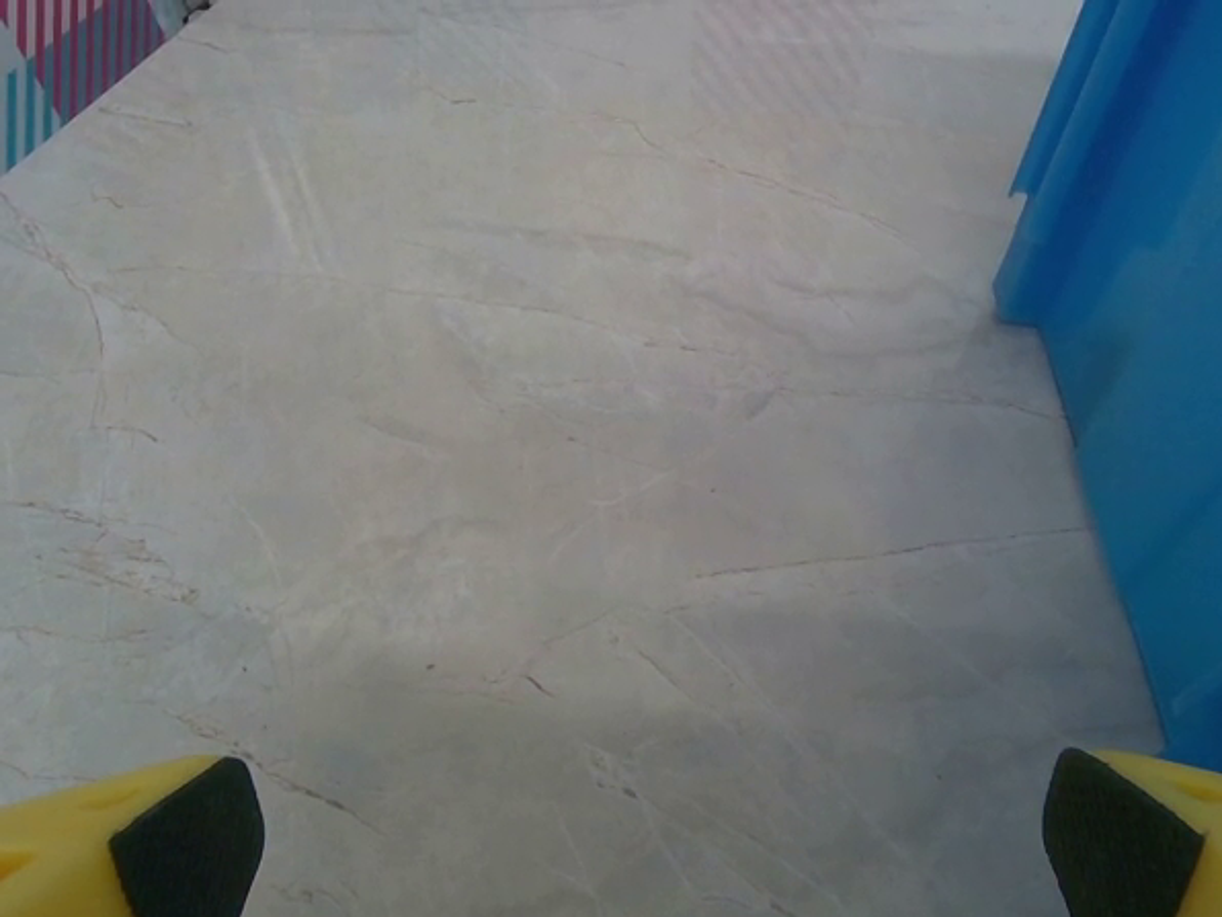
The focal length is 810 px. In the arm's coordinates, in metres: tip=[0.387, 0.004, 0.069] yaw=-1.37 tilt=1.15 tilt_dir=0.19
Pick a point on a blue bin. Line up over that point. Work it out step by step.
Blue bin: at (1159, 257)
Spot straight below the gripper: (641, 906)
Error right in the picture ≈ 0.099 m
Error up in the picture ≈ 0.101 m
Picture right, in the arm's axes = (cos(yaw), sin(yaw)) = (cos(-1.37), sin(-1.37)) = (0.199, -0.980)
Picture up, in the arm's axes = (-sin(yaw), cos(yaw)) = (0.980, 0.199)
Move = error right × picture right + error up × picture up = 0.099 × (0.199, -0.980) + 0.101 × (0.980, 0.199) = (0.119, -0.077) m
New position = tip + move = (0.387, 0.004) + (0.119, -0.077) = (0.506, -0.073) m
Length of the move = √(0.119² + (-0.077)²) = 0.142 m
Lined up before moving (within 0.02 m)? 0.142 ≥ 0.02, so no
